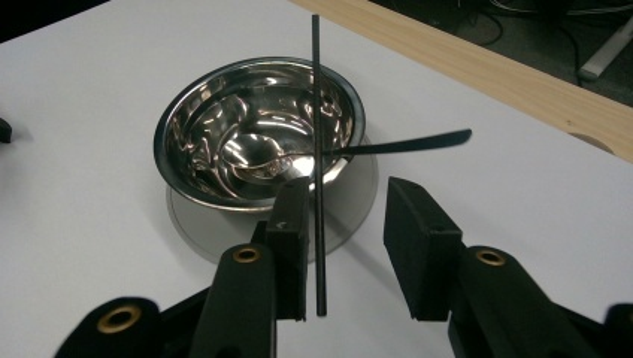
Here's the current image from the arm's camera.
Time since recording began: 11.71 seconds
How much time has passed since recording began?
11.71 seconds

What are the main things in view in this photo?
Metal bowl, dark-handled utensil, thin dark rod, round pale base, white table, black gripper

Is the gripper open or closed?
The gripper is open.

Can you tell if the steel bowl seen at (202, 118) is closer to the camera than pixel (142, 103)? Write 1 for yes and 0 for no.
1

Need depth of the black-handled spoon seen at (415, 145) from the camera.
0.159 metres

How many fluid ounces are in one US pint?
16 fluid ounces

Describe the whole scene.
A shiny metal bowl sits on a round pale base on a white tabletop, with a dark-handled utensil resting in it. A thin dark rod runs up and down the view in front of the bowl, and black gripper jaws reach in from the bottom. A light wood strip and a dark floor with cables show at the top right.

